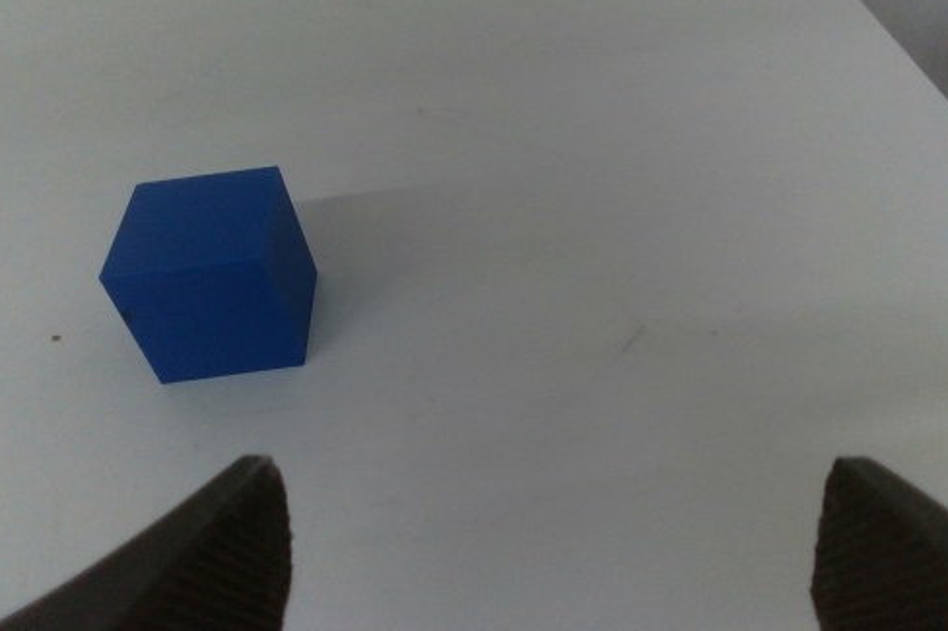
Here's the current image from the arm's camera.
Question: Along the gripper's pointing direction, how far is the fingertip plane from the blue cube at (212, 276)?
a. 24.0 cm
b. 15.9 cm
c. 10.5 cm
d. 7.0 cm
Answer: b. 15.9 cm

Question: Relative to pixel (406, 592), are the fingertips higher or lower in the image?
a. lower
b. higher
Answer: b. higher

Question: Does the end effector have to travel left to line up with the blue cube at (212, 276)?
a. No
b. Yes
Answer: b. Yes

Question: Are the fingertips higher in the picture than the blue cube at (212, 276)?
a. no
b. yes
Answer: a. no

